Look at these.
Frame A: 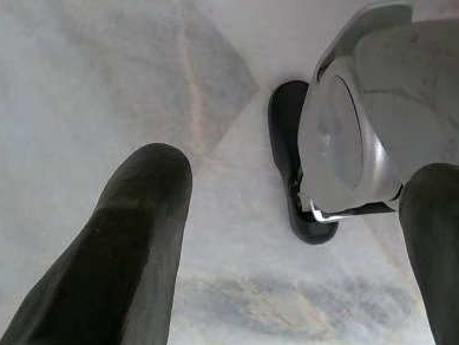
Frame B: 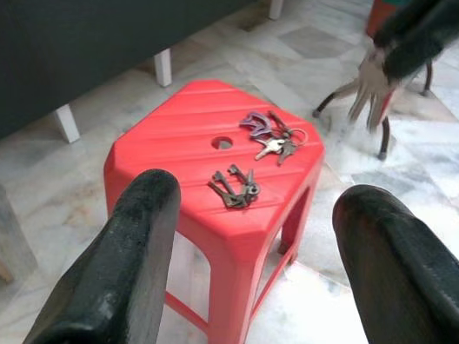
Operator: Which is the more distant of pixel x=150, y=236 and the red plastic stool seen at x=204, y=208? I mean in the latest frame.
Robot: The red plastic stool seen at x=204, y=208.
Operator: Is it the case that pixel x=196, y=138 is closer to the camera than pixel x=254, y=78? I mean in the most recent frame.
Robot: Yes.
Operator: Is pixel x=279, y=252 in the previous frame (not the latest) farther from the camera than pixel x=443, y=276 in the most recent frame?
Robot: Yes.
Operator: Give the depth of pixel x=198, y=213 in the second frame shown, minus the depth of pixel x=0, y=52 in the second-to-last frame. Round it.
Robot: -14 cm.
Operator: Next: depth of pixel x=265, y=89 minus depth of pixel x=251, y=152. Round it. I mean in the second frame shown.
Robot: 81 cm.
